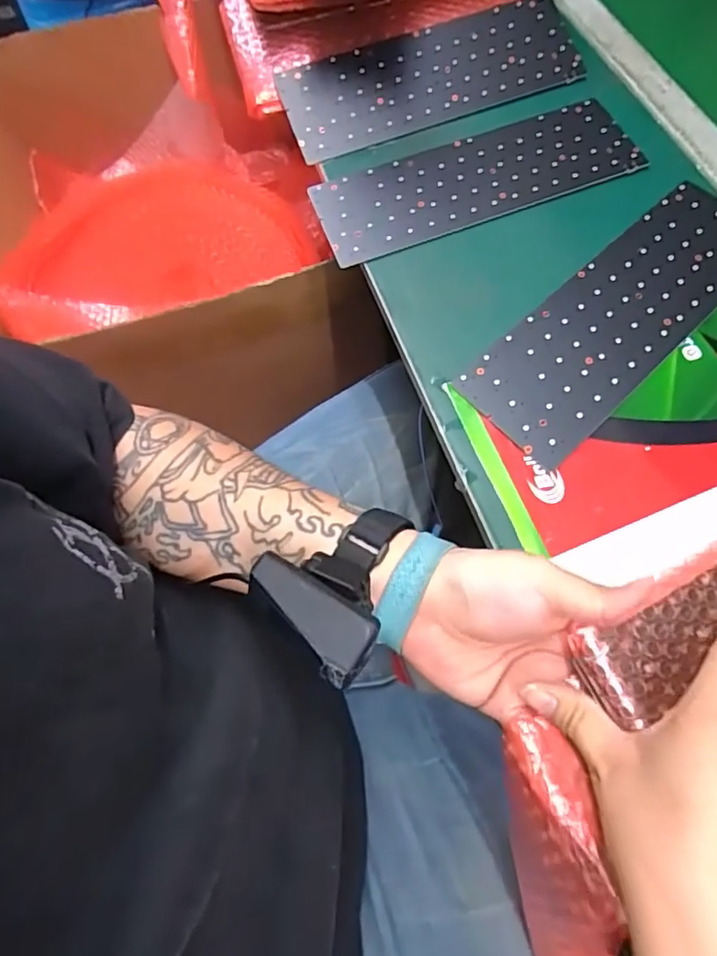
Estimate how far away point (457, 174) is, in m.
0.488
